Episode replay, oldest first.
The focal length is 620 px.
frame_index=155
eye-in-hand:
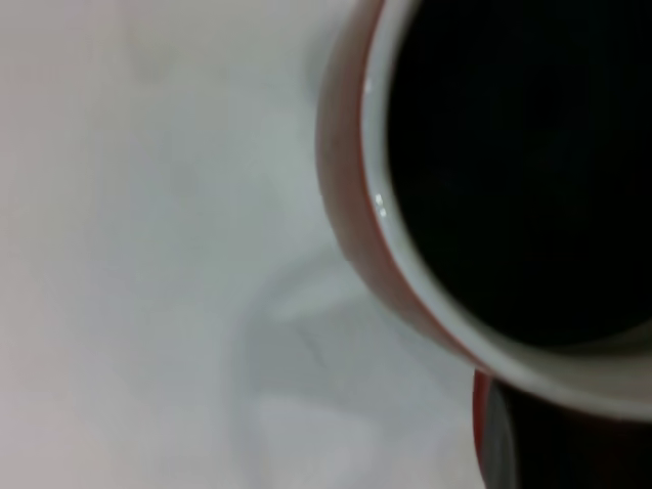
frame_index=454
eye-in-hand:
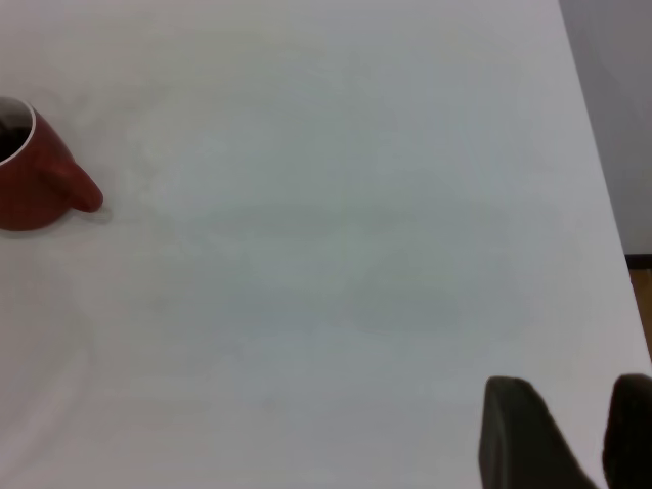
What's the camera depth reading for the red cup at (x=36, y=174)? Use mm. 480
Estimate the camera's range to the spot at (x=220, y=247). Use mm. 544
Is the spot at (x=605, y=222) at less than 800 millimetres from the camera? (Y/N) Y.
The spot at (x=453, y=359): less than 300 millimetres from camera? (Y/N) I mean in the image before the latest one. Y.
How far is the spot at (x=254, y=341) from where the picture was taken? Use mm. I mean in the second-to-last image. 194
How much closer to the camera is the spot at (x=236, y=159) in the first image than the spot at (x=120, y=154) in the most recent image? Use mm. 410
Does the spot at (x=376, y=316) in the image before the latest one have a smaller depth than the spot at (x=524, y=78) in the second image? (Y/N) Y.
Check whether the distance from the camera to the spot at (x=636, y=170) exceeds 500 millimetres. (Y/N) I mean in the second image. Y.
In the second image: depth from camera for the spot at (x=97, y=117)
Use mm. 619
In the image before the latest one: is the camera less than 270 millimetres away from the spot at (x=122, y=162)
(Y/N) Y.
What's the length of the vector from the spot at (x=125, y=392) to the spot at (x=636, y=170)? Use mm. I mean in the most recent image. 977
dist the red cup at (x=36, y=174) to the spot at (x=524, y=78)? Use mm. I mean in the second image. 471
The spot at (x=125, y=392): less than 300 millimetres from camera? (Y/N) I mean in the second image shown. N.
